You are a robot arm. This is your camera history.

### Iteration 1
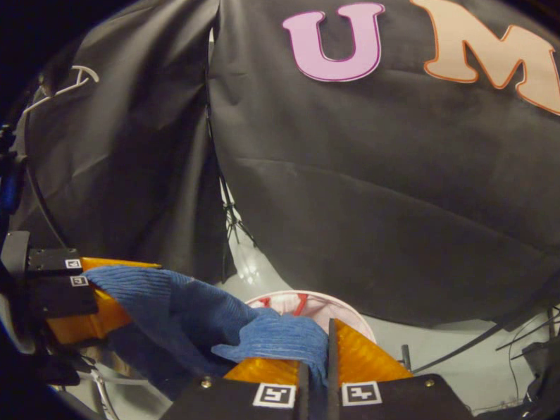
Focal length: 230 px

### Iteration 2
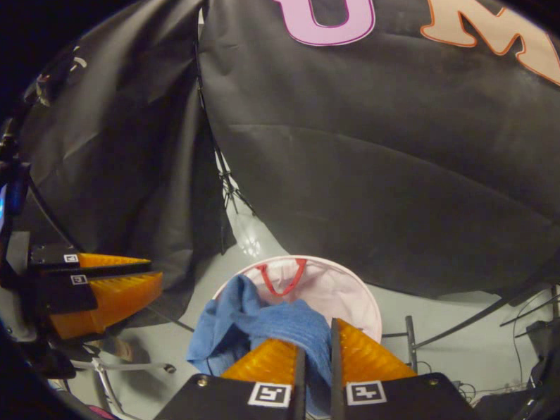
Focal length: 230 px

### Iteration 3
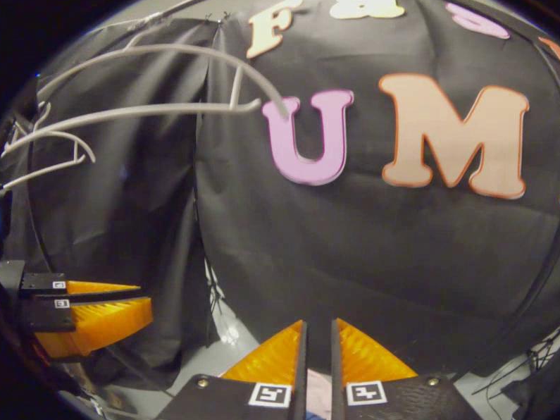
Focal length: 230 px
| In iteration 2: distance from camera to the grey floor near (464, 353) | 41 centimetres. |
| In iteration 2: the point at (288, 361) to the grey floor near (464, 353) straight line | 83 centimetres. |
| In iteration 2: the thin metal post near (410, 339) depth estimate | 51 centimetres. |
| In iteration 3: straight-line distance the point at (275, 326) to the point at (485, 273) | 73 centimetres. |
